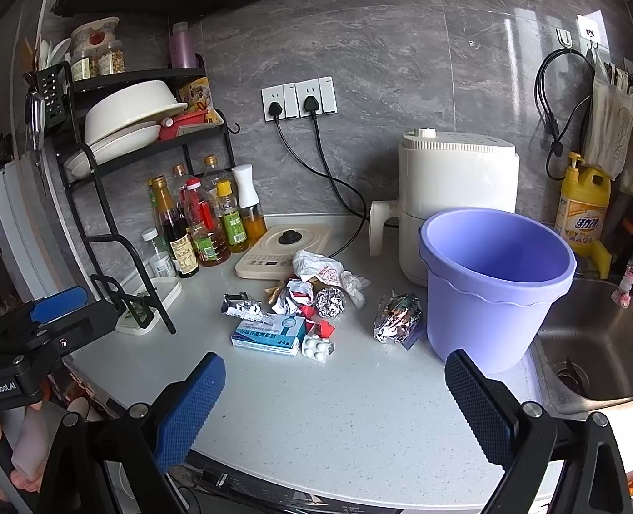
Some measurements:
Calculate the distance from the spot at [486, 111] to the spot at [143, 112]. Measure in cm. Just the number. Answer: 65.4
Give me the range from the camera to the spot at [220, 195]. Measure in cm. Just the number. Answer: 63.9
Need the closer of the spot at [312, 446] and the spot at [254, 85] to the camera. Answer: spot at [312, 446]
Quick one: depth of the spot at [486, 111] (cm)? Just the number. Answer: 45.9
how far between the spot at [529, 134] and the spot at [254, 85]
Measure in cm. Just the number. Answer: 65.3
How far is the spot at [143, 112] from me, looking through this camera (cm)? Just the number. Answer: 34.2
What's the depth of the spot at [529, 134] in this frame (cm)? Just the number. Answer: 44.2
